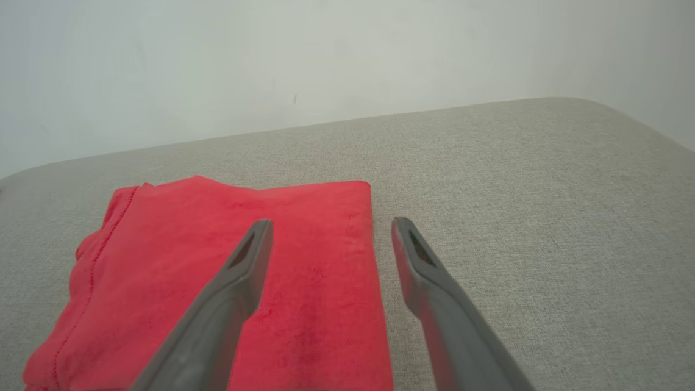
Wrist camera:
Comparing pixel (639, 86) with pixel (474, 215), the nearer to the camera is pixel (474, 215).
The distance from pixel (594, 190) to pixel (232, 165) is 36 cm.
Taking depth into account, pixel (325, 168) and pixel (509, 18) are 45 cm apart.
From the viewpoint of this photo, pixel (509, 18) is 52 cm away.
